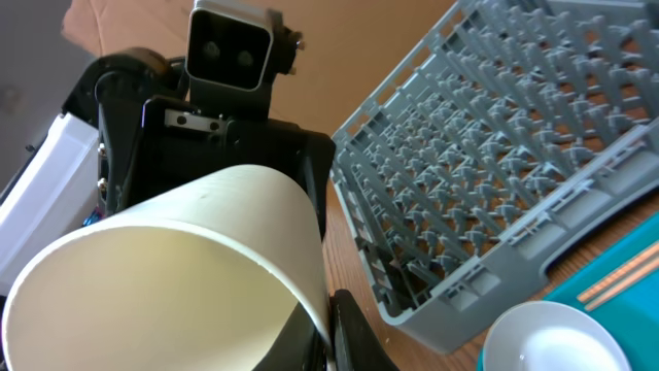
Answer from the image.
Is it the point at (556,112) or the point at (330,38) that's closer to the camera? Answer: point at (556,112)
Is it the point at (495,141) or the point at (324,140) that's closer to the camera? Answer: point at (324,140)
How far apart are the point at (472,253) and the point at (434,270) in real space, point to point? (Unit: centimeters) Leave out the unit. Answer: 6
